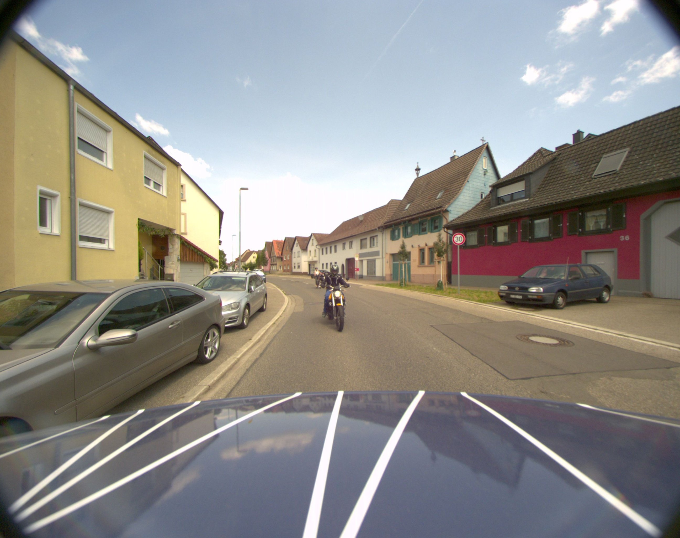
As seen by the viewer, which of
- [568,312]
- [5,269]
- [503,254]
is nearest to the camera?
[5,269]

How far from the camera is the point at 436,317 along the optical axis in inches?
300

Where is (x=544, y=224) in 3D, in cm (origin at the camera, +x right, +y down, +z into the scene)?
(1075, -249, 1264)

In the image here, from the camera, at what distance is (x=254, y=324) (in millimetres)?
7449

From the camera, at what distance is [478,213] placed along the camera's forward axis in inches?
633

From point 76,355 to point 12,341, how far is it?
4.79ft

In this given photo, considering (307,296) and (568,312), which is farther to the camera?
(307,296)

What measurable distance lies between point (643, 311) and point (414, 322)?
7.37m

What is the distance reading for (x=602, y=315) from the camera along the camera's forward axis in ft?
23.6

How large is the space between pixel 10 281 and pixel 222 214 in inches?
717

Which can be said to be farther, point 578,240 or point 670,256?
point 578,240

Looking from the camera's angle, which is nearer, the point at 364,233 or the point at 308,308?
the point at 308,308

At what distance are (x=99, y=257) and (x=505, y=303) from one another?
537 inches

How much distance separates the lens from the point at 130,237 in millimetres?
8984

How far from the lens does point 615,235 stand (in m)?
10.1

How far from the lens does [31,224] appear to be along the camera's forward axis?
5.80 meters

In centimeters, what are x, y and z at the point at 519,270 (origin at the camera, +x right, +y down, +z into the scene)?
(1020, -8, 1368)

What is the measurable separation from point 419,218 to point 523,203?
8.53 m

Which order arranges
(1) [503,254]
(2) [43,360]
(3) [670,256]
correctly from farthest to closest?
1. (1) [503,254]
2. (3) [670,256]
3. (2) [43,360]

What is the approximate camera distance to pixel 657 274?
30.4 ft

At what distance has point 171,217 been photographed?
11.6m

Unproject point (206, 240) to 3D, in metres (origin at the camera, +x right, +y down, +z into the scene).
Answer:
(-12.21, -2.79, 21.58)

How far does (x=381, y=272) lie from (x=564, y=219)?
667 inches
